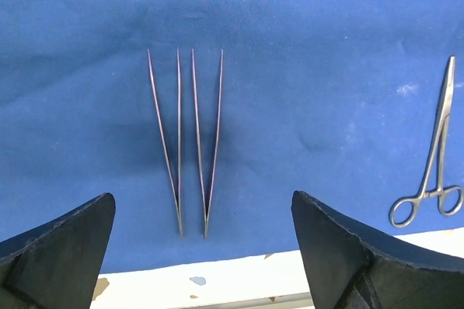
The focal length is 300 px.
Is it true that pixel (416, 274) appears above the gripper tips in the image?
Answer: No.
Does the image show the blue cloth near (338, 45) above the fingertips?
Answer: Yes.
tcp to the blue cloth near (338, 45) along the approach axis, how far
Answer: Measured along the approach axis, the fingertips are short of the blue cloth by 3.7 inches.
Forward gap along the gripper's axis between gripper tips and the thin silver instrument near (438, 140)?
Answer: Depth-wise, along the approach, the thin silver instrument near (438, 140) lies in front of the fingers by 3.1 inches.
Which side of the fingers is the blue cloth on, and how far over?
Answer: To be in line with the blue cloth, the fingertips should slide 3.3 inches to the right.
